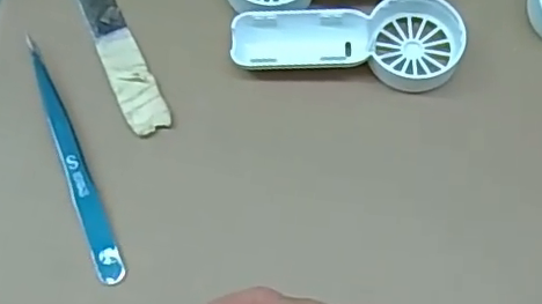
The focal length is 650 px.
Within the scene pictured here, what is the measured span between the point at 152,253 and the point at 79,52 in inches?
4.30

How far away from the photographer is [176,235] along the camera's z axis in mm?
292

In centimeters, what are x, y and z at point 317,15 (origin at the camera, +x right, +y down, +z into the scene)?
(2.3, -6.8, 31.9)

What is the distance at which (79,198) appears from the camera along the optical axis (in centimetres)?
29.3

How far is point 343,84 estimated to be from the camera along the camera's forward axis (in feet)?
1.048

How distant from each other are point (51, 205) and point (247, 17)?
0.407 ft

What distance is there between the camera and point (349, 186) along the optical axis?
0.991ft

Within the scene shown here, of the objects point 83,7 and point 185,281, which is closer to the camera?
point 185,281

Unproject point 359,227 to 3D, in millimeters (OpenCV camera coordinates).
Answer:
(41, 34, 297)

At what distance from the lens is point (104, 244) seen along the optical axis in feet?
0.941

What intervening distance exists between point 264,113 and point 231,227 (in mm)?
58

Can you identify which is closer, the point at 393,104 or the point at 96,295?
the point at 96,295

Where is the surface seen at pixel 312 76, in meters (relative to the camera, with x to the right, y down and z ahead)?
(0.021, -0.038, 0.322)

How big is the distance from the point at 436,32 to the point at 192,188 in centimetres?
14.4

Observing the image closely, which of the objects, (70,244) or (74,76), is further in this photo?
(74,76)

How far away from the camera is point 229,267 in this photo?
0.289m

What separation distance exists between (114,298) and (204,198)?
0.185ft

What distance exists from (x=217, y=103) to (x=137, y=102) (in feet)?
0.121

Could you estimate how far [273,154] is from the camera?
1.014ft

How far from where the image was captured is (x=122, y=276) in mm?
283

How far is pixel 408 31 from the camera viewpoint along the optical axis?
324 millimetres
